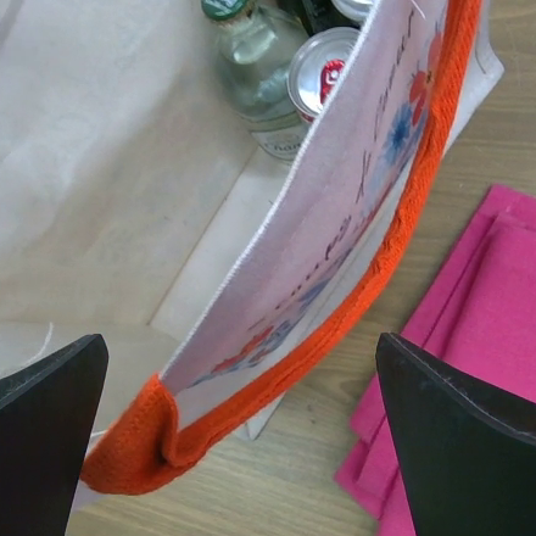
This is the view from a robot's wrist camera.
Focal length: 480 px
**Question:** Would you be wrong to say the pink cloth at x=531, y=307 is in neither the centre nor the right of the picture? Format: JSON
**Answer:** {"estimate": "yes"}

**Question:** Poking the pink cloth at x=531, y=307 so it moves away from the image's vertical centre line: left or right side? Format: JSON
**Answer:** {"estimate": "left"}

